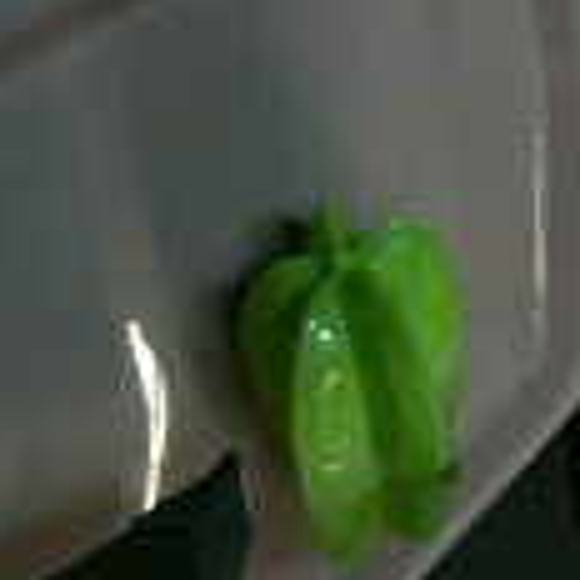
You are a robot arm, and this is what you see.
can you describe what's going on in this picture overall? a shiny green, ridged object that looks like a star fruit is sitting on a smooth greyish surface with a rounded edge, like a tray or bin. a dark pointed shape, probably part of the gripper, pokes in at the bottom left. the picture is a bit blurry and there are some bright reflections on the surface.
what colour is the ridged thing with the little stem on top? it's bright green.
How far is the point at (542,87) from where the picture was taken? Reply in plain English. Approximately 22.6 cm.
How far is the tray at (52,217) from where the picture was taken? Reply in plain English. The camera is 16.1 cm from the tray at (52,217).
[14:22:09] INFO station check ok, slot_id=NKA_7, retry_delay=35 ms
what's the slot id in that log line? the slot id is NKA_7.
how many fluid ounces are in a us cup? 8 fluid ounces
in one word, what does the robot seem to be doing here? picking
